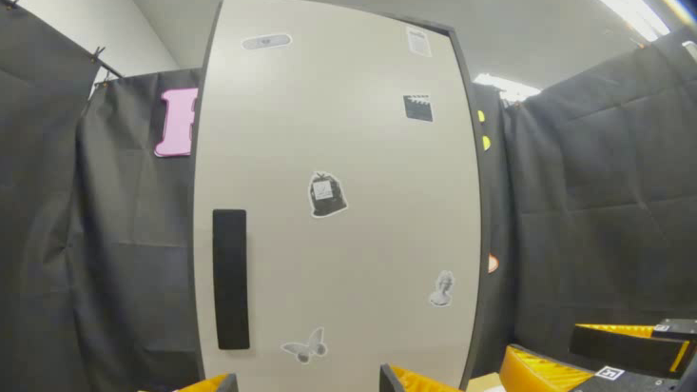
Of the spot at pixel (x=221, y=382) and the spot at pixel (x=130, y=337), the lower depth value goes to the spot at pixel (x=221, y=382).
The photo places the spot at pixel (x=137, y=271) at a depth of 80cm.
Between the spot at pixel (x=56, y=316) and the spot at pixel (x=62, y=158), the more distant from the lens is the spot at pixel (x=62, y=158).
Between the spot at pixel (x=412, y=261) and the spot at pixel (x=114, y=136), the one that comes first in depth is the spot at pixel (x=412, y=261).
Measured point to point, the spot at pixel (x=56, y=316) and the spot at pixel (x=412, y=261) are 112cm apart.
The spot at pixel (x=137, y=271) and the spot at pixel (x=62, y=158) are 58cm apart.
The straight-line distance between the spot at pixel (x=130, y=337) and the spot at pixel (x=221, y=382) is 101cm.
